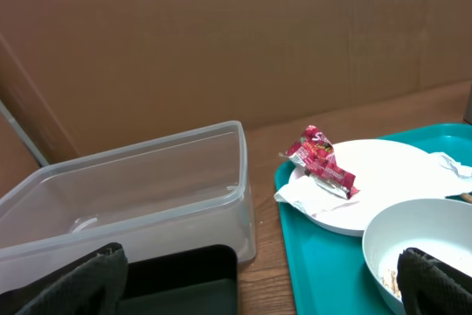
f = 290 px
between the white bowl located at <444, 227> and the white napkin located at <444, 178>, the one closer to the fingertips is the white bowl.
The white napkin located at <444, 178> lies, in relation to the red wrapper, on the right side of it in the image.
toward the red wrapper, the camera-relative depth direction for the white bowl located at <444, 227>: farther
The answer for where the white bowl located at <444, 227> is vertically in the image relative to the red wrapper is down.
